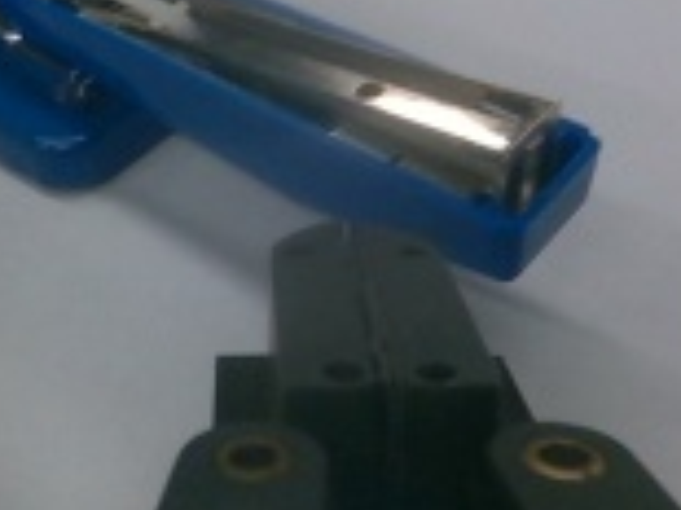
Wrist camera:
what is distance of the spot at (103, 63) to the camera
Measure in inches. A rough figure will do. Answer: 7 in.
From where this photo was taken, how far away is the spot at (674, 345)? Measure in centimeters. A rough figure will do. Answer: 16 cm.
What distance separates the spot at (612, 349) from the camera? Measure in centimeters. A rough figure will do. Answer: 15 cm.
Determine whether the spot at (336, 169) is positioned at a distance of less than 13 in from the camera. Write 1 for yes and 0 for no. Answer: 1
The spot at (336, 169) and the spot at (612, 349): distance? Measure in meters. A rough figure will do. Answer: 0.05 m.
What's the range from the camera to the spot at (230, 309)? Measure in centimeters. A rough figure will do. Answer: 16 cm.
